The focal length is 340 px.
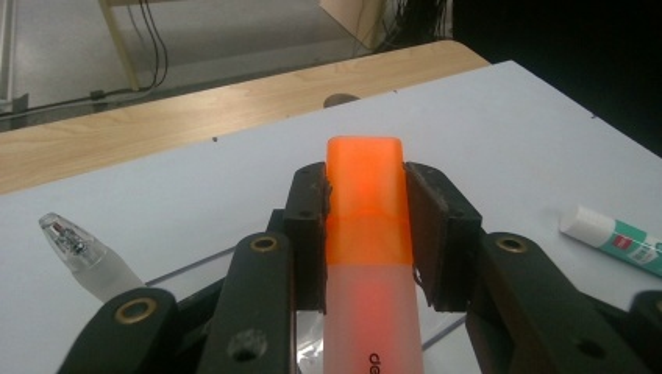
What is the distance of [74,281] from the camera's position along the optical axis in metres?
0.21

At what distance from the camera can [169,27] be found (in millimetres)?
1794

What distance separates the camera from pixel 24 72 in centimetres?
142.1

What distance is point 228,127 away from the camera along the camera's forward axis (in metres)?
0.34

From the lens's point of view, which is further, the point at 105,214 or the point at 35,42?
the point at 35,42

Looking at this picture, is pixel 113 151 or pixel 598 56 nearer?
pixel 113 151

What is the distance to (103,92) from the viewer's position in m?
1.39

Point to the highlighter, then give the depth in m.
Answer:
(364, 187), 0.086 m

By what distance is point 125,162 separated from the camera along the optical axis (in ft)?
0.89

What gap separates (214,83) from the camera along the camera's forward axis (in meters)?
1.49

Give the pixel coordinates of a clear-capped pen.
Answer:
[77,250]

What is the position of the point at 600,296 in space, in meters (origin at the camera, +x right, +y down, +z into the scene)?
(0.191, 0.078, 0.239)

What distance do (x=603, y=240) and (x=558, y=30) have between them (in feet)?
2.37

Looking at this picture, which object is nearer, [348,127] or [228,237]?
[228,237]

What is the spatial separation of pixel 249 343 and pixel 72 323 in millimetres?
209

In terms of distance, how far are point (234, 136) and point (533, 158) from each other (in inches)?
11.23

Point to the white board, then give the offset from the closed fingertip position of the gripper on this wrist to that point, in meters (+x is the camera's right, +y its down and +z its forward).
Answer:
(506, 141), offset (0.168, -0.049, 0.231)

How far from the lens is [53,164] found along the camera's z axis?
28.8cm

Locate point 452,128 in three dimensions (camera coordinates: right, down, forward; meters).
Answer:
(0.123, -0.060, 0.345)

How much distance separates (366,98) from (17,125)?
145.3cm
